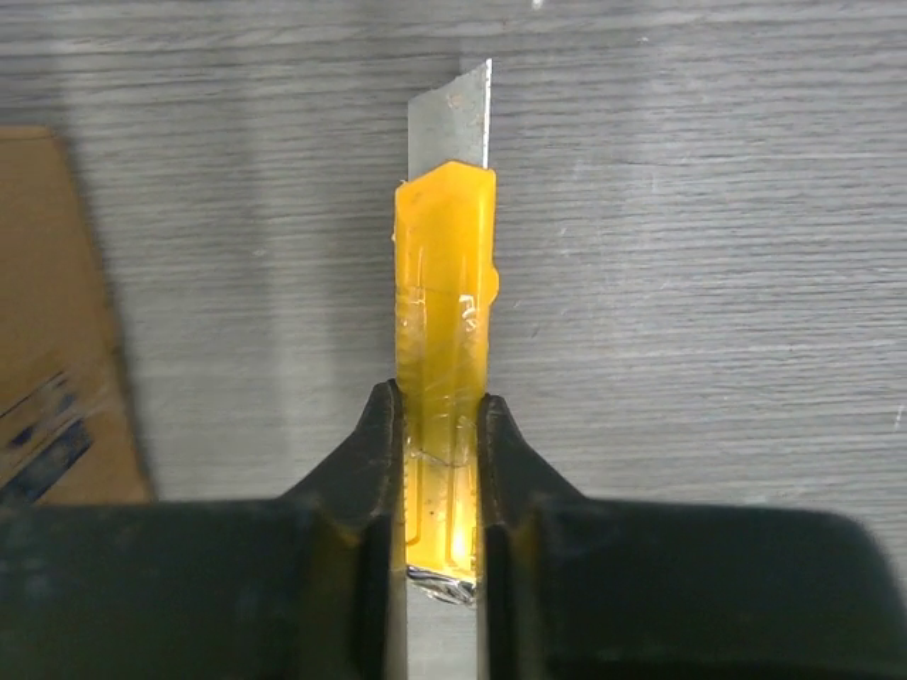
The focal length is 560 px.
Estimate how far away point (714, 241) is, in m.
0.148
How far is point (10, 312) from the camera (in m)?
0.116
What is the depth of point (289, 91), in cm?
13.2
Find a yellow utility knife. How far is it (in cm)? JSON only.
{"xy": [445, 204], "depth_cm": 12.2}
